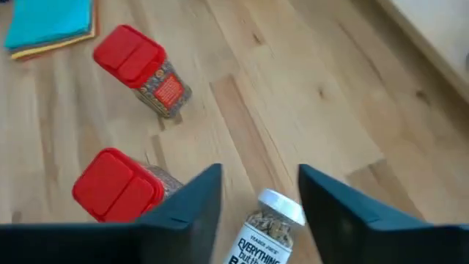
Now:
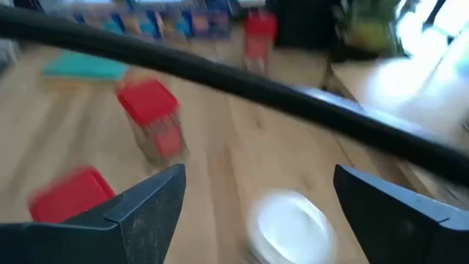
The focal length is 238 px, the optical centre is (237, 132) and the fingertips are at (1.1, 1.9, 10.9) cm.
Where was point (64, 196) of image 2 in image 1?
[98, 183]
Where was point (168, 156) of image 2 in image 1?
[173, 105]
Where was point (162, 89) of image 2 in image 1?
[138, 36]
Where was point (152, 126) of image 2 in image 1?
[145, 84]
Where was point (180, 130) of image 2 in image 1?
[175, 74]
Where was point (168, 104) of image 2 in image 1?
[153, 54]
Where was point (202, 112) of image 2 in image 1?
[191, 41]
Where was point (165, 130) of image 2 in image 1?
[159, 82]
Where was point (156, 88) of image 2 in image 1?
[130, 36]
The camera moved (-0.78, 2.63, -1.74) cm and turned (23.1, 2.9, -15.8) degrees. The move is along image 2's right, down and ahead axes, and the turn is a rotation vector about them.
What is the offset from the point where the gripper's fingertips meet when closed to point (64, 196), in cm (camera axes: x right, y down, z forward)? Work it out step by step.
In image 1: (98, 183)
Lens distortion: small
With the camera's turn undone = (98, 183) rotated by (-23.1, -2.9, 15.8) degrees = (33, 248)
Parallax in y = 248 - 196 = 52 px
Pixels from centre = 248 - 132 = 116 px
Depth = (focal length * move down - pixels from centre * move ahead) / parallax = (238 * 2.63 - 116 * (-1.74)) / 52 = (625.94 - (-201.84)) / 52 = 827.78 / 52 = 15.9 cm
Right of the camera = (x - centre x) * depth / focal length = (64 - 237) * 15.9 / 238 = -11.6 cm
Down from the camera = (y - centre y) * depth / focal length = (196 - 132) * 15.9 / 238 = 4.3 cm
From the fingertips = (right, down, depth) - fingertips = (-11.6, 4.3, 15.9) - (1.1, 1.9, 10.9) = (-12.7, 2.4, 5.0) cm
Between the fingers? no
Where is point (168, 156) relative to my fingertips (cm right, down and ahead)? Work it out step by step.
In image 1: (173, 105)
Lens distortion: small
With the camera's turn undone = (173, 105) rotated by (-23.1, -2.9, 15.8) degrees = (155, 183)
Parallax in y = 183 - 156 = 27 px
Pixels from centre = 183 - 132 = 51 px
Depth = (focal length * move down - pixels from centre * move ahead) / parallax = (238 * 2.63 - 51 * (-1.74)) / 27 = (625.94 - (-88.74)) / 27 = 714.68 / 27 = 26.5 cm
Right of the camera = (x - centre x) * depth / focal length = (168 - 237) * 26.5 / 238 = -7.7 cm
Down from the camera = (y - centre y) * depth / focal length = (156 - 132) * 26.5 / 238 = 2.7 cm
From the fingertips = (right, down, depth) - fingertips = (-7.7, 2.7, 26.5) - (1.1, 1.9, 10.9) = (-8.8, 0.8, 15.6) cm
Between the fingers? no
